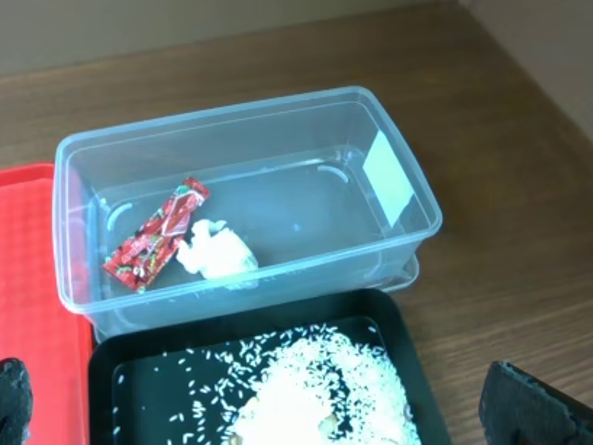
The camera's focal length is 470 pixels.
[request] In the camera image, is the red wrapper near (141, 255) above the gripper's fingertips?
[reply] Yes.
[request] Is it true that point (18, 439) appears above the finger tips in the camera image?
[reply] No.
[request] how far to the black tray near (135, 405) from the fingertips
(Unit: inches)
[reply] Approximately 14 inches.
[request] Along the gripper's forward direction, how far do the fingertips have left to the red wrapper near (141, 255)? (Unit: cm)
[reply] Approx. 33 centimeters.
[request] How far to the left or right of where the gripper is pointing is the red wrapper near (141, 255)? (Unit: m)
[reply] Approximately 0.11 meters left.
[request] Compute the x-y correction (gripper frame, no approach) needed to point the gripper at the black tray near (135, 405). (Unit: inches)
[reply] It's 4 inches left and 10 inches down in the gripper's frame.
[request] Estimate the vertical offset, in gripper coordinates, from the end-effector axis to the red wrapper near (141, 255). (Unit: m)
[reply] Go 0.16 meters down.
